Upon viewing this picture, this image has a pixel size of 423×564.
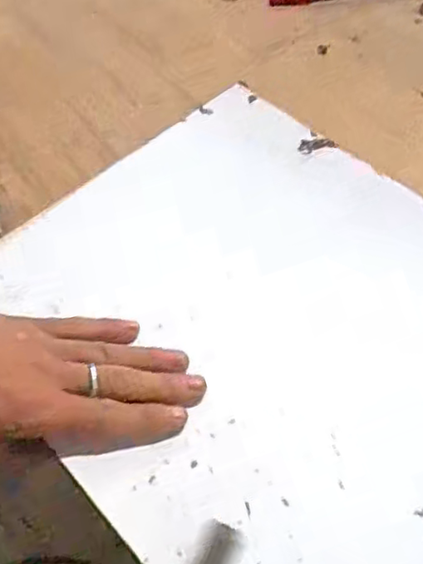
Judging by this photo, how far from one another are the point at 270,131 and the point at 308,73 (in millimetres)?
109

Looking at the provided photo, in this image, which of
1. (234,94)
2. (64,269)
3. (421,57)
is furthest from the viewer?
(421,57)

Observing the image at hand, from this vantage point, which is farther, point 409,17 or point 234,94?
point 409,17

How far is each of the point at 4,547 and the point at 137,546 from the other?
0.850m

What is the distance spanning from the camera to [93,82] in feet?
1.892

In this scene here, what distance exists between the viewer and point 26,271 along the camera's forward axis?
42.9 centimetres

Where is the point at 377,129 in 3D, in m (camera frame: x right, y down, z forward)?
(0.143, -0.132, 0.530)

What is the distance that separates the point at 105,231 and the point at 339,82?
267mm

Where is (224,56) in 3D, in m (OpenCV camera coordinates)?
(0.013, -0.213, 0.573)

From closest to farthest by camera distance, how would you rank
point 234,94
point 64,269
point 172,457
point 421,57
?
point 172,457 → point 64,269 → point 234,94 → point 421,57

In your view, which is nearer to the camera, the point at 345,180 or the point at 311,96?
the point at 345,180

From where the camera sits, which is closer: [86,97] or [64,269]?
[64,269]

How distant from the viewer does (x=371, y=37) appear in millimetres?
590

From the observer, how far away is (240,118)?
503mm

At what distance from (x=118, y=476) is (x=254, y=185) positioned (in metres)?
0.238

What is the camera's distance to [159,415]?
36.2 centimetres

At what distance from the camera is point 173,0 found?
0.634 meters

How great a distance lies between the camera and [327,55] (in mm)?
577

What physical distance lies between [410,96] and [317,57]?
95mm

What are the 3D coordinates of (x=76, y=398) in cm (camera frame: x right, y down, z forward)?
(-7.7, 6.5, 35.4)

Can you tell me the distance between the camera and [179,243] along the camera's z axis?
18.34 inches

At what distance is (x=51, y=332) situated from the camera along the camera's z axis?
14.82 inches

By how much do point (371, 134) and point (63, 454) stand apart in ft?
1.176
